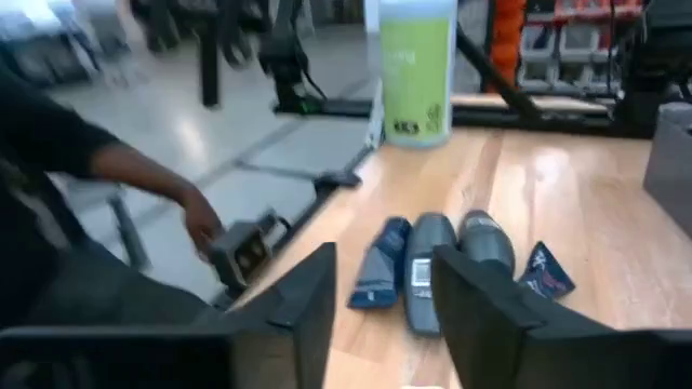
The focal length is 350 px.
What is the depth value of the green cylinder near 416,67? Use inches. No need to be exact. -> It's roughly 19 inches from the lens.
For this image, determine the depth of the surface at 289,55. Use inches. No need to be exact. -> Somewhere near 26 inches.
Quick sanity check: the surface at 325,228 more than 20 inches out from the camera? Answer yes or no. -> no
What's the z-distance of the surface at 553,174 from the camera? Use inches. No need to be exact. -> I'd estimate 18 inches.
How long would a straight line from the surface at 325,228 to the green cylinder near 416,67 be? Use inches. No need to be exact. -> roughly 10 inches
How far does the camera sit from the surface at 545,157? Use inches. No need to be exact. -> Close to 19 inches.
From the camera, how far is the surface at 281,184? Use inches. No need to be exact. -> That's 85 inches.
